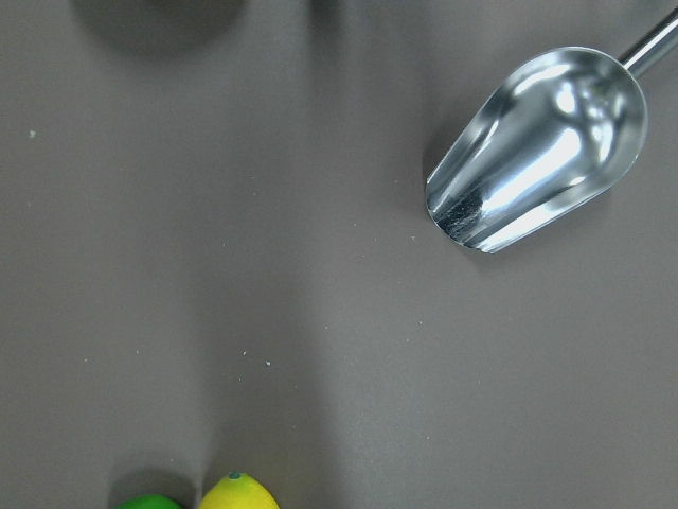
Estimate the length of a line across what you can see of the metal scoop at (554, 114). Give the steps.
Physical span ~ 9.9 cm
Edges: (524, 63), (601, 191)
Apparent span = sqrt((601 - 524)**2 + (191 - 63)**2) = 149 px
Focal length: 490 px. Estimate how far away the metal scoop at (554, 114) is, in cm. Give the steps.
Distance = focal length * physical span / apparent span = 490 * 9.9 / 149 = 32.6 cm
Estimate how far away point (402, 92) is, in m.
0.35
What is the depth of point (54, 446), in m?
0.38
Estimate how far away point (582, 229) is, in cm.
35.1
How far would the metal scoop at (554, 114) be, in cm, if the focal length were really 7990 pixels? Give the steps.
Distance = focal length * physical span / apparent span = 7990 * 9.9 / 149 = 530.9 cm
